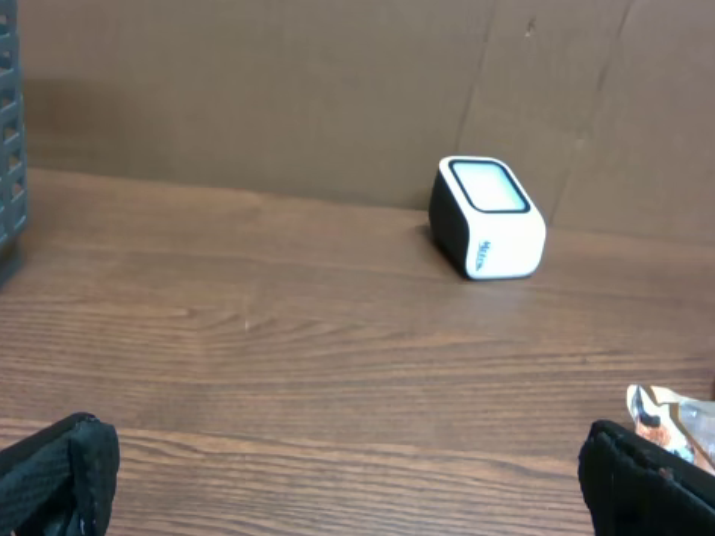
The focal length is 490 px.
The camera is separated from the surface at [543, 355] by 16 inches.
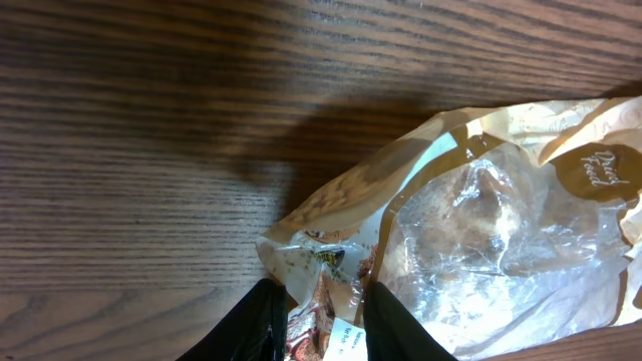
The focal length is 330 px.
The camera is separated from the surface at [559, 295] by 5 inches.
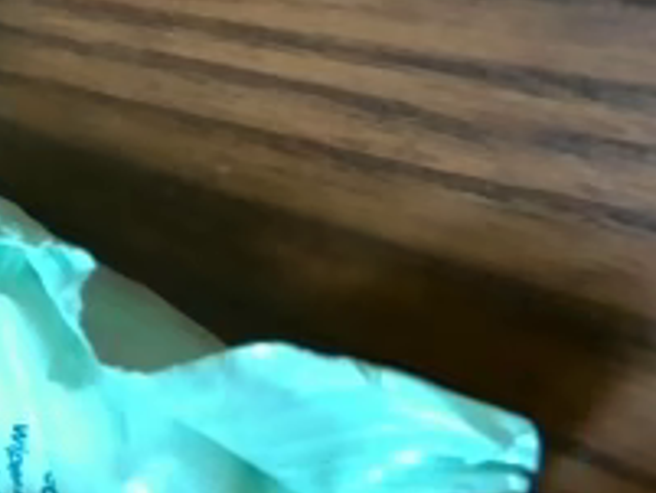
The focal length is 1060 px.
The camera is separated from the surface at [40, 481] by 3 inches.
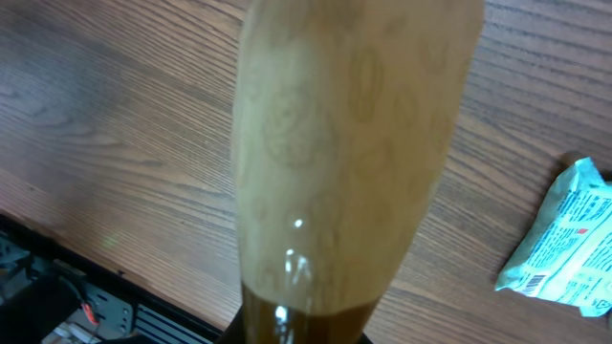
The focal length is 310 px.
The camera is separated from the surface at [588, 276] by 9 inches.
